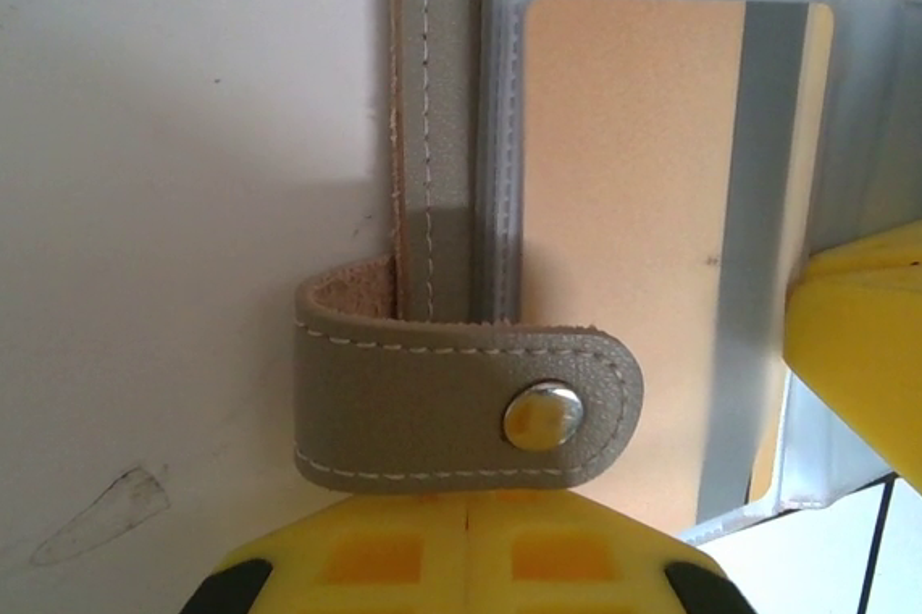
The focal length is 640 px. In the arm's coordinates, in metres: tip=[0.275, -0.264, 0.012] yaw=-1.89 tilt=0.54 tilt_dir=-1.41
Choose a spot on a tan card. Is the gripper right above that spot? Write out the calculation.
Tan card: at (624, 188)
Going straight down, the gripper lands at: (458, 479)
Offset right in the picture ≈ 0.020 m
Offset up in the picture ≈ 0.044 m
Picture right, in the arm's axes = (cos(yaw), sin(yaw)) = (cos(-1.89), sin(-1.89)) = (-0.314, -0.949)
Picture up, in the arm's axes = (-sin(yaw), cos(yaw)) = (0.949, -0.314)
Move = offset right * picture right + offset up * picture up = 0.020 * (-0.314, -0.949) + 0.044 * (0.949, -0.314) = (0.035, -0.033) m
Goal = tip + move = (0.275, -0.264) + (0.035, -0.033) = (0.310, -0.297) m
Length of the move = sqrt(0.035^2 + (-0.033)^2) = 0.048 m
Lined up (within 0.02 m)? 0.048 >= 0.02, so no
